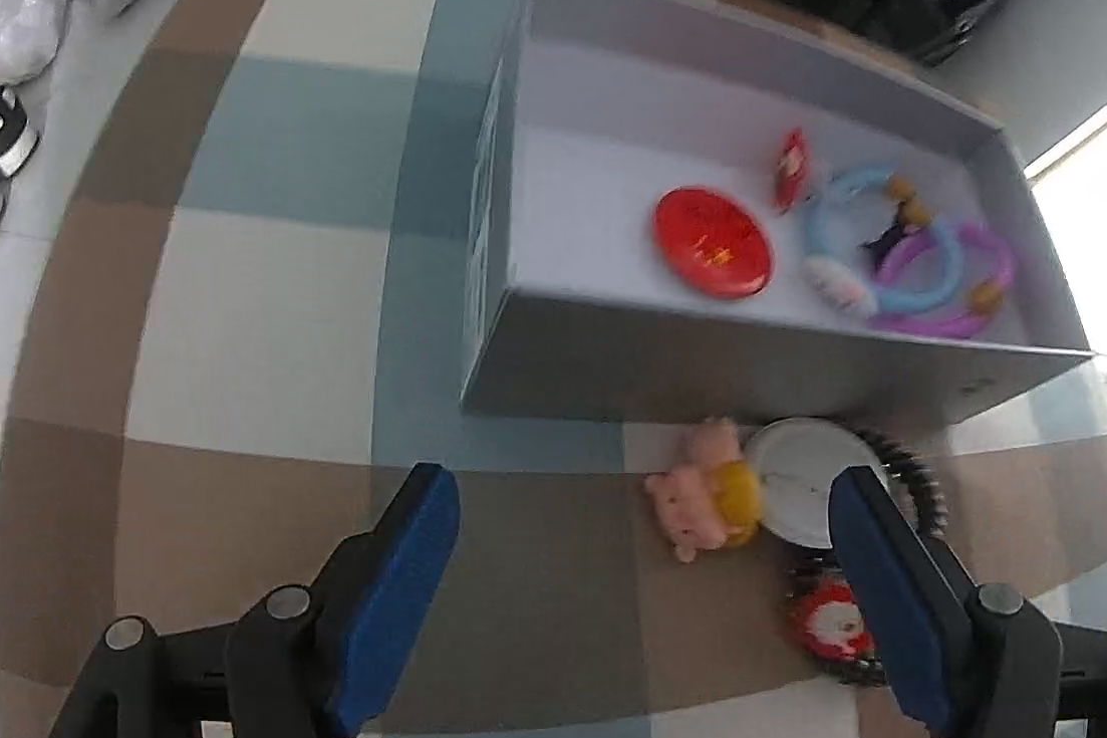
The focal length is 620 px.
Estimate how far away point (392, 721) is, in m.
0.107
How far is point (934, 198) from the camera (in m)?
0.225
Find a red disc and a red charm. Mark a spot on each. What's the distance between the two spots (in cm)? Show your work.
Red disc: pixel (705, 232), depth: about 19.0 cm
Red charm: pixel (794, 151), depth: about 20.1 cm
Gap in the image plane: about 4.4 cm
Depth gap = 20.1 - 19.0 = 1.1 cm
Straight-line distance = sqrt(gap in the image plane^2 + depth gap^2) = sqrt(4.4^2 + 1.1^2) = 4.5 cm
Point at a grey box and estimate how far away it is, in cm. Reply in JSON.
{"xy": [627, 91], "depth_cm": 17.9}
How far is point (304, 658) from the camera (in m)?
0.062
